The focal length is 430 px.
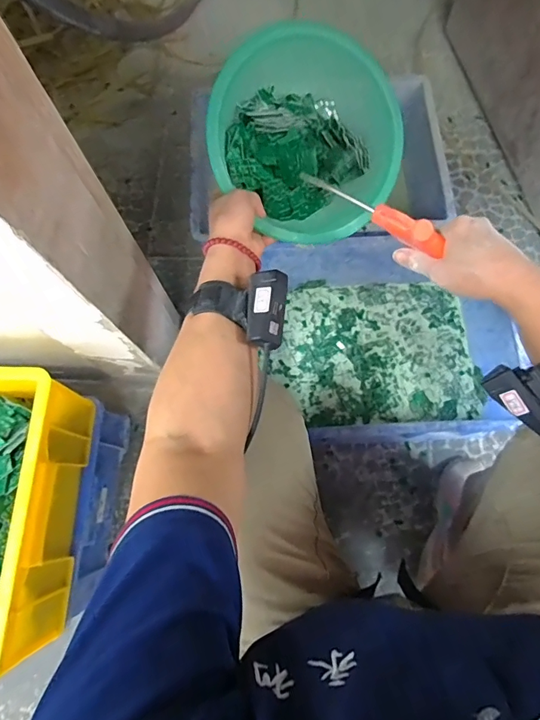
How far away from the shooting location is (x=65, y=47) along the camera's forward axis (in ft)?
3.776

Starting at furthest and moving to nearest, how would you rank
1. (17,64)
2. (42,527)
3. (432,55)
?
(432,55) → (42,527) → (17,64)

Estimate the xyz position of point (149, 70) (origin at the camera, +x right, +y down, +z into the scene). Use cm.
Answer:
(-32.2, -77.0, 114.0)

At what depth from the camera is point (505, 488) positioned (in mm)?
454

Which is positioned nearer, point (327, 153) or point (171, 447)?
point (171, 447)

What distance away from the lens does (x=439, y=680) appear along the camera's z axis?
221 millimetres

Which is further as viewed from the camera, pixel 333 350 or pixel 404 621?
pixel 333 350

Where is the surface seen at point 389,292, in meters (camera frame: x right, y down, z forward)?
(0.248, -0.140, 0.894)

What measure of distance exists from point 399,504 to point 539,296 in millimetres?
534

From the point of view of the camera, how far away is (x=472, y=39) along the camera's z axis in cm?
99.1

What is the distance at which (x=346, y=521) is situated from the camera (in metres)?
0.788

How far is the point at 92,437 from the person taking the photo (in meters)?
0.678

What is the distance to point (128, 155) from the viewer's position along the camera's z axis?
3.547 feet

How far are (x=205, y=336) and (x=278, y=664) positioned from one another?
0.248 m

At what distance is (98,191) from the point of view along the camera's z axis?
18.54 inches

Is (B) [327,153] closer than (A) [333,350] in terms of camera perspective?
Yes

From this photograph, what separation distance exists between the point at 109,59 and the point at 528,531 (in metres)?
1.381

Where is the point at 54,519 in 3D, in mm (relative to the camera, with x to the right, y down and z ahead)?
(-301, 223, 599)

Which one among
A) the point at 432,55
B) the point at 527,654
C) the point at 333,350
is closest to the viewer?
the point at 527,654

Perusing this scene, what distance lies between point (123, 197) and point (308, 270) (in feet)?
1.722

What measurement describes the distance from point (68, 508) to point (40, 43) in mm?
1246

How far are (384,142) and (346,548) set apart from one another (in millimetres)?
657

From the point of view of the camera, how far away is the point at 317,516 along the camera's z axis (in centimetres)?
46.6
